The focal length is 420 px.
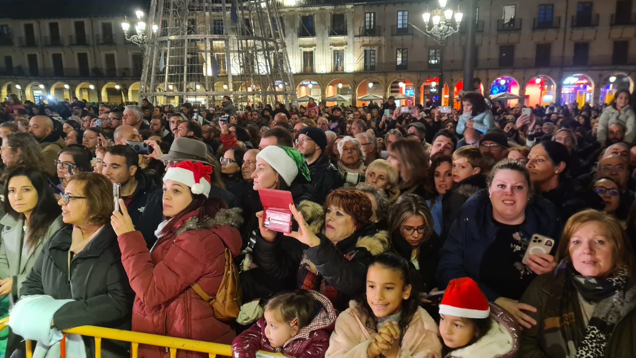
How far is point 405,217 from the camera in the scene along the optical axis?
309cm

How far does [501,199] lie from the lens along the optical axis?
2.82m

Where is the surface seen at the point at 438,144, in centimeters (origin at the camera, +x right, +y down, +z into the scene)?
(155, -44, 543)

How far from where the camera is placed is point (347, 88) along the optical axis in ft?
127

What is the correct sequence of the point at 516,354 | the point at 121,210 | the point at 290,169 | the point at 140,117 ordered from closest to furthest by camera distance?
the point at 516,354, the point at 121,210, the point at 290,169, the point at 140,117

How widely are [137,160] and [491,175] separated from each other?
127 inches

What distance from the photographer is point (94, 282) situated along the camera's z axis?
8.95 feet

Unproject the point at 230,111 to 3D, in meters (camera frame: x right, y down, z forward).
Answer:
(-2.65, -2.05, 12.70)

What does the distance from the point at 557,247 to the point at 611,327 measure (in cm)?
63

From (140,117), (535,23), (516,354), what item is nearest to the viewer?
(516,354)

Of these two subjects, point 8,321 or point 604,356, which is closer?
point 604,356

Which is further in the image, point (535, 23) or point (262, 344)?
point (535, 23)

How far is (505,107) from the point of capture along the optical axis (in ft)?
60.6

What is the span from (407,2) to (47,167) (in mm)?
33860

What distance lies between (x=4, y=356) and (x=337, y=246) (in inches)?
118

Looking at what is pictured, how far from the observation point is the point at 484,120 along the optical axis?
20.6 ft

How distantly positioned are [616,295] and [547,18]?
36.3m

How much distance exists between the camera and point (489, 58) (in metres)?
33.4

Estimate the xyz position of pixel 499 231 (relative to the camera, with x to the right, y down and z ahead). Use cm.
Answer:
(123, 35, 285)

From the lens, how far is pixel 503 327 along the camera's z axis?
2240 mm

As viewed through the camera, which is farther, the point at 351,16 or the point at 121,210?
the point at 351,16

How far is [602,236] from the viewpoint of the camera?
2.28 metres

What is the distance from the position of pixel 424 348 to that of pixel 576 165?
385cm
